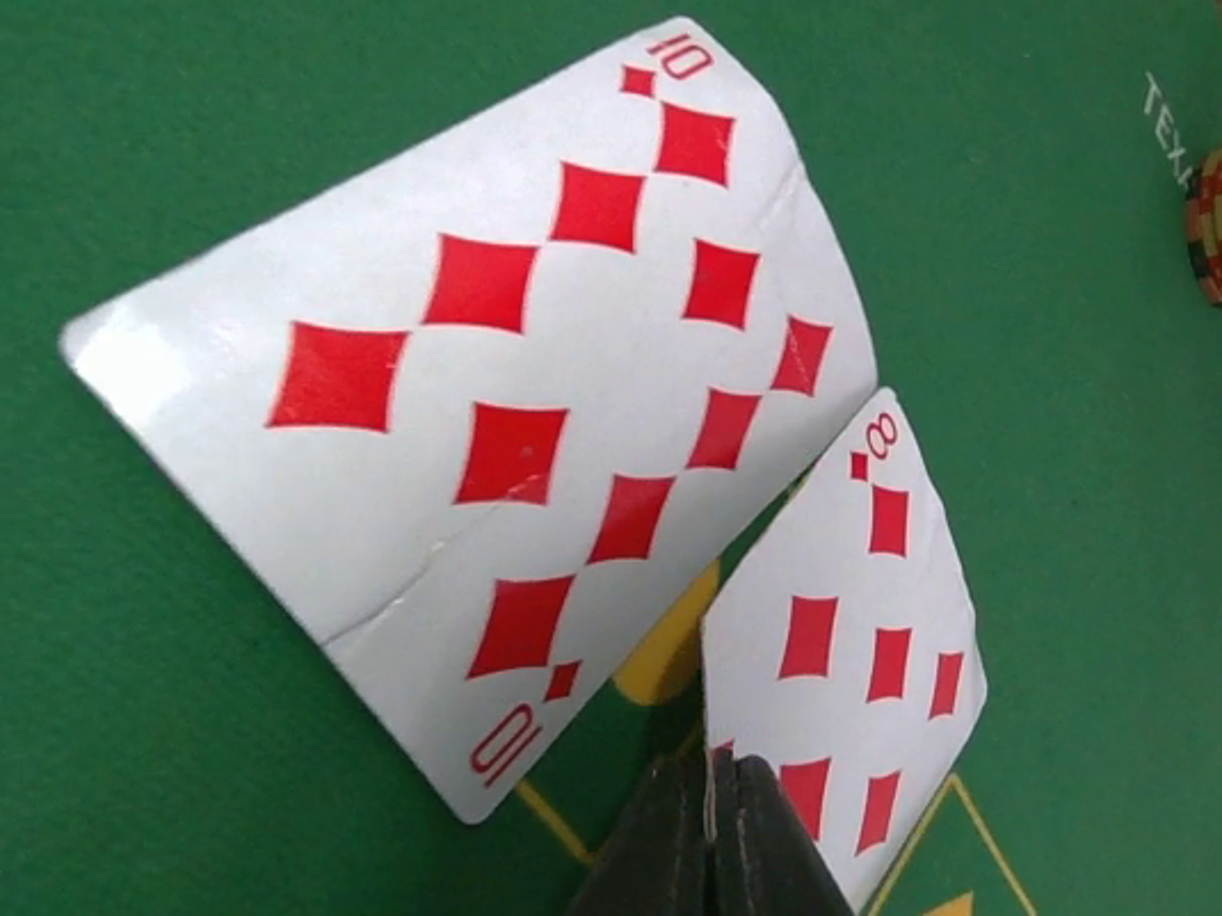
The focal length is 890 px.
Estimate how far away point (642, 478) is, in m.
0.103
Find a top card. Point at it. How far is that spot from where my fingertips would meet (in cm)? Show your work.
Where the fingertips would meet: pixel (707, 808), depth ≈ 9.5 cm
Top card: pixel (480, 396), depth ≈ 8.9 cm
Forward = object depth - fingertip depth = 8.9 - 9.5 = -0.6 cm
Right of the fingertips ≈ -2.3 cm
Down from the fingertips ≈ -4.3 cm
Distance = √(forward² + right² + down²) = √((-0.6)² + (-2.3)² + (-4.3)²) = 4.9 cm
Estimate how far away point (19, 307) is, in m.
0.070
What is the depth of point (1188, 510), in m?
0.219
